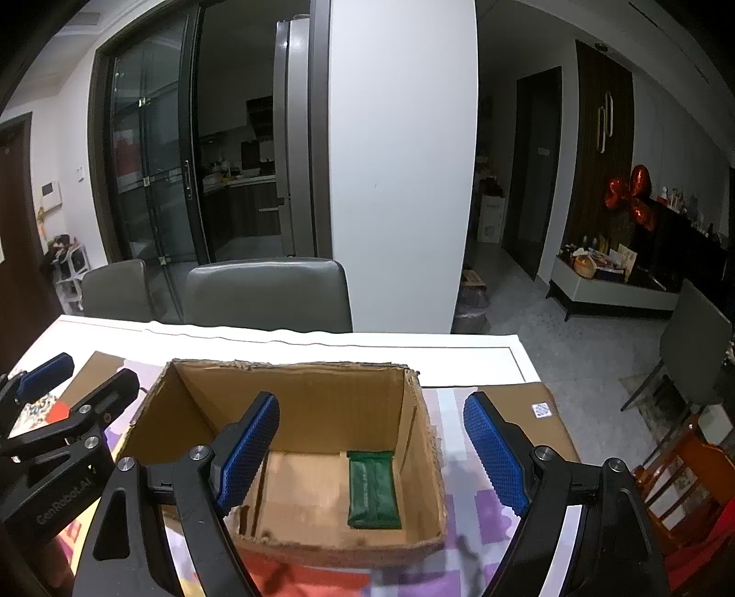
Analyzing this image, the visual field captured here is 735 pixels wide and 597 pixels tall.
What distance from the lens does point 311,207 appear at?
1224 millimetres

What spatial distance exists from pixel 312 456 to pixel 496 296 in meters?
2.145

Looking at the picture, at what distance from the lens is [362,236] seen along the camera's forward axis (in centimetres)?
120.2

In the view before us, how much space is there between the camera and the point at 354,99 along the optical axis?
2.851ft

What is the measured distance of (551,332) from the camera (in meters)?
1.728

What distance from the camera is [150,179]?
1103mm

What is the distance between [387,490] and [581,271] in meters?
2.081

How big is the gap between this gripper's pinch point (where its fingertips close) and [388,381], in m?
0.114

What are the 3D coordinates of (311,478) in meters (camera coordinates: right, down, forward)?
(-0.068, 0.185, 0.280)

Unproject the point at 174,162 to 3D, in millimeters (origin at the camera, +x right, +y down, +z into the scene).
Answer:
(-1055, -826, 1076)

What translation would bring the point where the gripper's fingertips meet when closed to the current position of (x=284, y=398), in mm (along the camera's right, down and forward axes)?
(-83, 41, 120)

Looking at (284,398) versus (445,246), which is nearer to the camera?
(284,398)

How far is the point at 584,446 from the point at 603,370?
0.695 m

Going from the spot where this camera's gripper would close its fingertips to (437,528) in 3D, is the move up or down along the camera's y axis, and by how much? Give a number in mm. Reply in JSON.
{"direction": "down", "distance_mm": 88}

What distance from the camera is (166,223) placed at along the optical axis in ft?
4.176

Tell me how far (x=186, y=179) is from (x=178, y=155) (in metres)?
0.172

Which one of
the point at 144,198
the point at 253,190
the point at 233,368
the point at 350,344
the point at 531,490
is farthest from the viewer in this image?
the point at 253,190

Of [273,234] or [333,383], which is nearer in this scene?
[333,383]

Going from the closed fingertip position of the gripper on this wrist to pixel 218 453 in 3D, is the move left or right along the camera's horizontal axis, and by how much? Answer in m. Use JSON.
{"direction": "left", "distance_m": 0.050}

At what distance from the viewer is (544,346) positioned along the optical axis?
5.242ft

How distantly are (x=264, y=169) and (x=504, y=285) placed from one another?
300.4cm

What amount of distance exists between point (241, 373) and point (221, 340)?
0.319m

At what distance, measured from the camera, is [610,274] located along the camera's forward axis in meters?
1.608

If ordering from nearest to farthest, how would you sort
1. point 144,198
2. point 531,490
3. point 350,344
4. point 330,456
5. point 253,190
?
point 531,490 < point 330,456 < point 350,344 < point 144,198 < point 253,190

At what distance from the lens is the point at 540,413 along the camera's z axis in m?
0.352

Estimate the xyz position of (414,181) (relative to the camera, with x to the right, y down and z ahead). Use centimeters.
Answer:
(17.5, -55.1, 105.9)

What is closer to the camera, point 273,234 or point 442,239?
point 442,239
